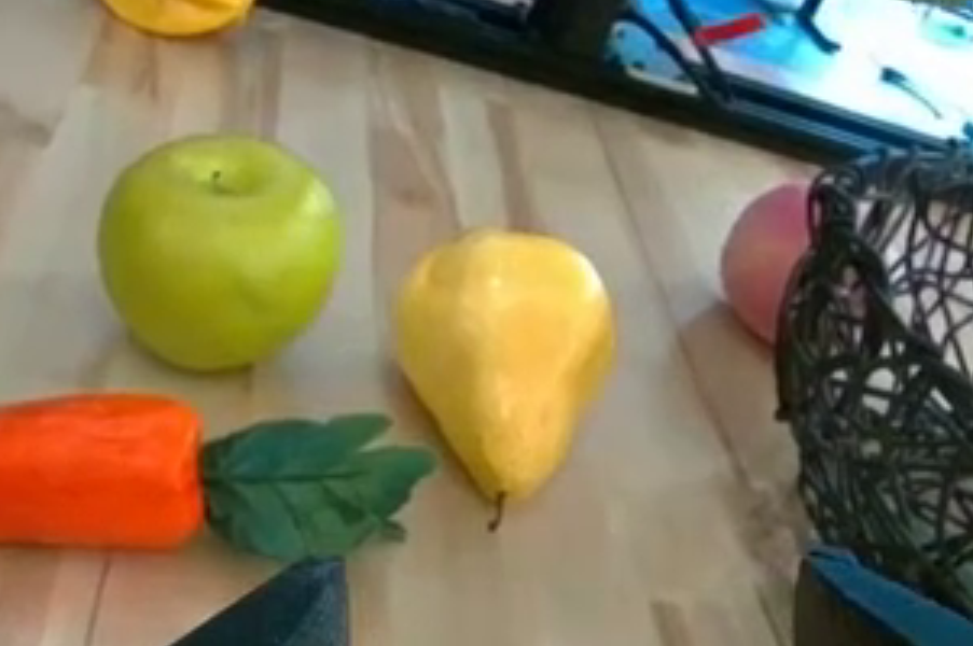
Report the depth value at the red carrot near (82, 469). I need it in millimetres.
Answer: Along the camera's viewing axis, the red carrot near (82, 469) is 263 millimetres out.
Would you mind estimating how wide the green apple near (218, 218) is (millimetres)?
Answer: To fit around the green apple near (218, 218), the fingers should spread 73 millimetres.
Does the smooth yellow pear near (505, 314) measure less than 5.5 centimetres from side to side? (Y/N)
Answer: N
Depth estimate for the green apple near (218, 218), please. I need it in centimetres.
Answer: The distance from the camera to the green apple near (218, 218) is 31.7 centimetres.
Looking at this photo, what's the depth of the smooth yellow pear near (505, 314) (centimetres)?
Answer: Looking through the camera, the smooth yellow pear near (505, 314) is about 34.2 centimetres away.
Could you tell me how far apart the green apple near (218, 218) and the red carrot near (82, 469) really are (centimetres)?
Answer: Going straight from the green apple near (218, 218) to the red carrot near (82, 469) covers 9.4 centimetres.
